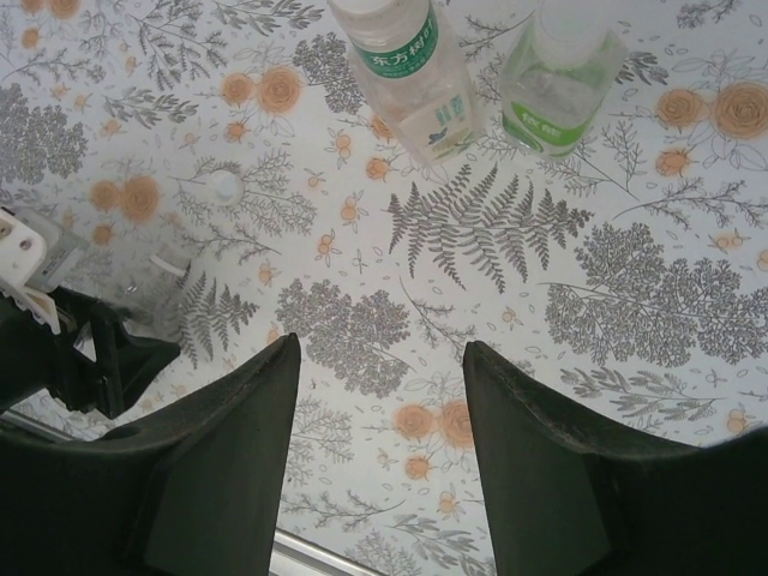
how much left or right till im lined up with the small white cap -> Left 5.7 inches
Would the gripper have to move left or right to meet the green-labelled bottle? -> Right
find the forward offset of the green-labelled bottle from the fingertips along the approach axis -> 5.9 inches
